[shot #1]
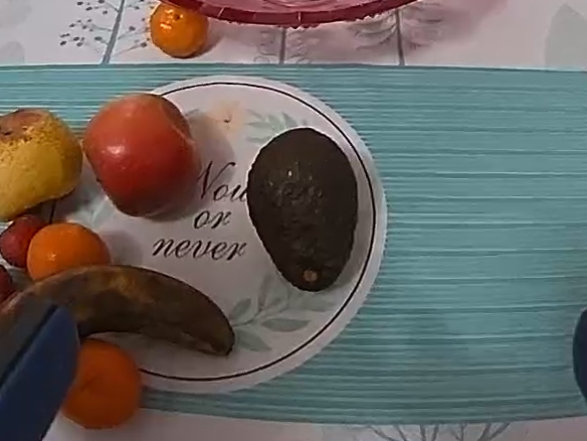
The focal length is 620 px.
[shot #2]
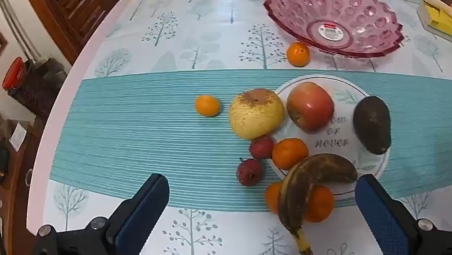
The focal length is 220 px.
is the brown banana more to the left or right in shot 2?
Right
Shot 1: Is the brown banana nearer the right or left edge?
Left
